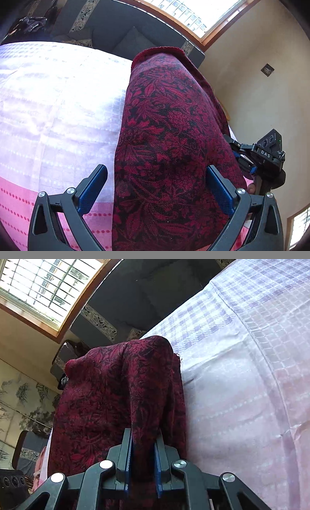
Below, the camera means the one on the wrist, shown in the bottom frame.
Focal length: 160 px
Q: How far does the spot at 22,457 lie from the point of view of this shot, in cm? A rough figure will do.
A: Estimated at 96 centimeters.
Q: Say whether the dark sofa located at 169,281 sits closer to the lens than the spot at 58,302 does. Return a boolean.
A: True
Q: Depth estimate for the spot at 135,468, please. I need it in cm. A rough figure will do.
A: 9 centimeters.
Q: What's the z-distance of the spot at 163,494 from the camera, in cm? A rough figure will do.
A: Close to 6 centimeters.
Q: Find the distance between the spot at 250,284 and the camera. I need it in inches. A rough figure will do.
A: Close to 7 inches.
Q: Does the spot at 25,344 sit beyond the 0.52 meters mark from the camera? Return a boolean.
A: True
